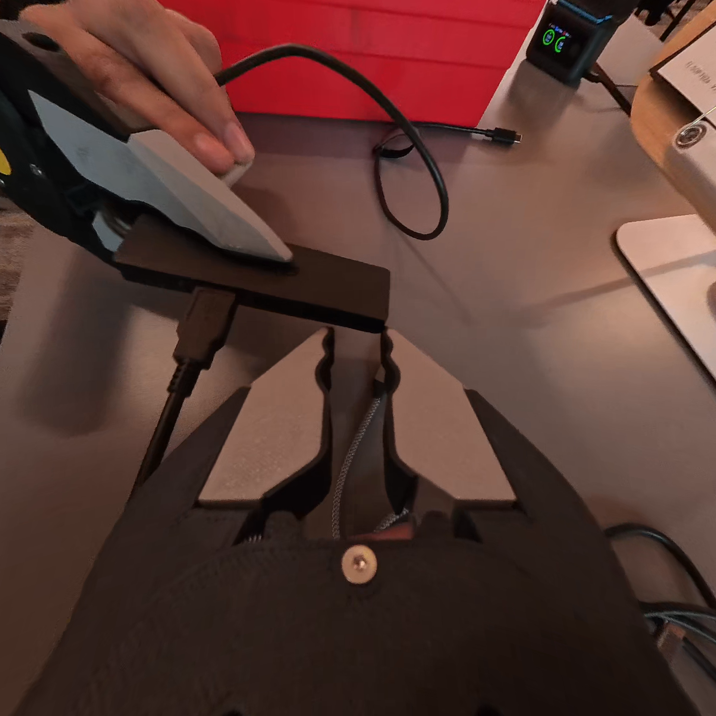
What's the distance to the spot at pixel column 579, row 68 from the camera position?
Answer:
The camera is 35.4 cm from the spot at pixel column 579, row 68.
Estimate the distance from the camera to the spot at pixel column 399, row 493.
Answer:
Looks like 7.4 cm.
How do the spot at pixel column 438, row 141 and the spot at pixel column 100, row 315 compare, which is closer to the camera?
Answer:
Pretty sure it's the spot at pixel column 100, row 315.
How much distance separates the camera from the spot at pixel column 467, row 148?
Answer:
I'd say 29.7 cm.
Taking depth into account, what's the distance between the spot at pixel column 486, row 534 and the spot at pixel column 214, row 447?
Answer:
6.3 cm
